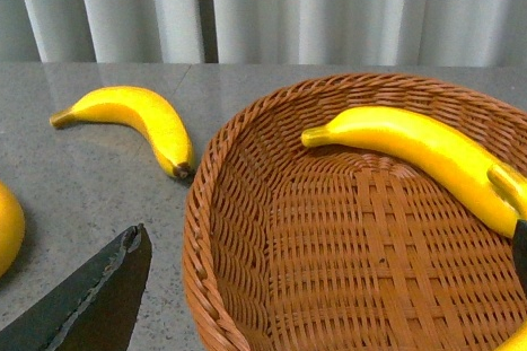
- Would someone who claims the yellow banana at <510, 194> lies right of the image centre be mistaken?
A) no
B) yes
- A
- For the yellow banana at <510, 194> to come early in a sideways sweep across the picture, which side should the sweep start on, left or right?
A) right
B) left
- A
